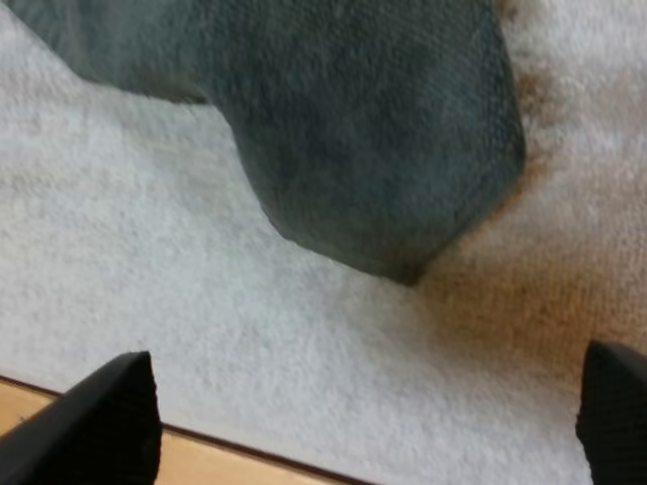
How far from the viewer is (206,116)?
26.7 centimetres

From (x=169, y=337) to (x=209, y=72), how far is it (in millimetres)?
140

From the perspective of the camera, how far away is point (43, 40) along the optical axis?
28.3 cm

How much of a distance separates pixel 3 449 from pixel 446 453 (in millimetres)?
207

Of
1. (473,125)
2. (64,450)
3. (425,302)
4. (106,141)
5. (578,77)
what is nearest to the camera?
(64,450)

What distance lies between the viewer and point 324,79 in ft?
0.599

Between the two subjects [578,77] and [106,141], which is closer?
[578,77]

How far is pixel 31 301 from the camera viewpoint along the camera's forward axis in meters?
0.309

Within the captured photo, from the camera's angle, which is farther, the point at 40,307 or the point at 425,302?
the point at 40,307

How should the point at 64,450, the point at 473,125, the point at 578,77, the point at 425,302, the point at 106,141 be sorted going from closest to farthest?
the point at 64,450 < the point at 473,125 < the point at 578,77 < the point at 425,302 < the point at 106,141

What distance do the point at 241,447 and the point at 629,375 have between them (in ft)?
0.727

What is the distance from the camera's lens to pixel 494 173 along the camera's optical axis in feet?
0.587

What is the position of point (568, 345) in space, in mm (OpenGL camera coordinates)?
(89, -35, -231)

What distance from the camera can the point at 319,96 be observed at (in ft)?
0.609

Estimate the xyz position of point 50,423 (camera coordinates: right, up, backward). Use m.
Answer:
(-0.035, -0.021, -0.077)

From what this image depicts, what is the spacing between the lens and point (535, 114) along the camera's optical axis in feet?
0.740

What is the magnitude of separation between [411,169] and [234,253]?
0.108 metres

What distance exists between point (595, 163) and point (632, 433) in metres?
0.155

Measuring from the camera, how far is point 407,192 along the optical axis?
0.196 m

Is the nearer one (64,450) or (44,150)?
(64,450)

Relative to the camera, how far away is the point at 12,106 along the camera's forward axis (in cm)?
29.8

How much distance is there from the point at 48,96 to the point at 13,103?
2.1cm

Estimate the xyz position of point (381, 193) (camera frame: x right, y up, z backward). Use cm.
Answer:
(1.6, 1.9, -20.0)
